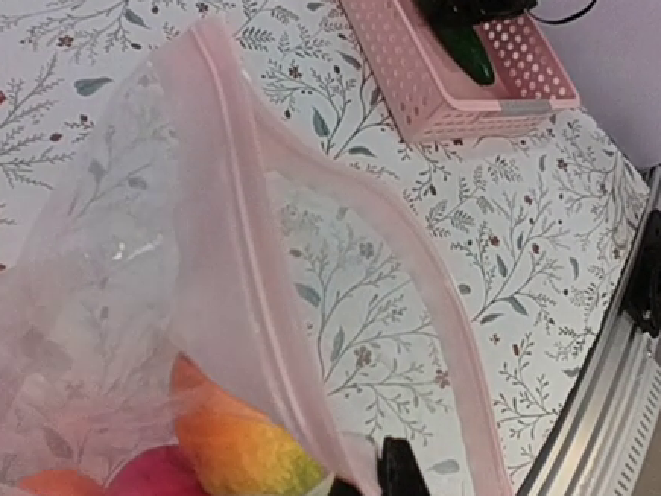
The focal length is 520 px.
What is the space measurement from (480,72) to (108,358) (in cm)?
48.8

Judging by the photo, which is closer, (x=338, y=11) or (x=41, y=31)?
(x=41, y=31)

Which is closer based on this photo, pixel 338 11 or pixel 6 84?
pixel 6 84

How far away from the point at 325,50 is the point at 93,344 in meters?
0.35

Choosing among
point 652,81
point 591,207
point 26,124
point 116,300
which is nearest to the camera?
point 116,300

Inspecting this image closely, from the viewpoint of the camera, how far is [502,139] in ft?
1.80

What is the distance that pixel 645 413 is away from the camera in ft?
1.59

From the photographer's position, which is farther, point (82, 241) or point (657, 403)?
point (657, 403)

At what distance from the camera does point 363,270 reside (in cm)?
43.1

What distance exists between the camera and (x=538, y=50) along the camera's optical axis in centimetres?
53.6

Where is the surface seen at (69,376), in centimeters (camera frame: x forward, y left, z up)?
(28.8, 16.2, -8.2)

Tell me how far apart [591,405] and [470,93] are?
36.4cm

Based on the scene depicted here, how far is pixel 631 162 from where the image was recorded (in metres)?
0.72

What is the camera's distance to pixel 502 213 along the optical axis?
0.51 metres

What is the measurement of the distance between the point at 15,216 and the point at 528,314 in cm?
44.4

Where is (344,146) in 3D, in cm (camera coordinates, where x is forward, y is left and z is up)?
(45.9, -1.2, 9.1)

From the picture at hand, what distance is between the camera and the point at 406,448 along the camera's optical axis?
89 mm

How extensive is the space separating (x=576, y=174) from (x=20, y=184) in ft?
1.94

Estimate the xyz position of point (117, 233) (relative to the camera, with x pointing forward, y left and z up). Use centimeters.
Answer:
(33.2, 14.4, 0.7)

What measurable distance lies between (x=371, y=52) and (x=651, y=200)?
18.37 inches

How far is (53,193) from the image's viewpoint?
33.8 cm

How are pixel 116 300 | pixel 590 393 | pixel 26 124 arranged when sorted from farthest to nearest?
pixel 590 393
pixel 26 124
pixel 116 300

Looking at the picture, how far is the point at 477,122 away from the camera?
474 millimetres
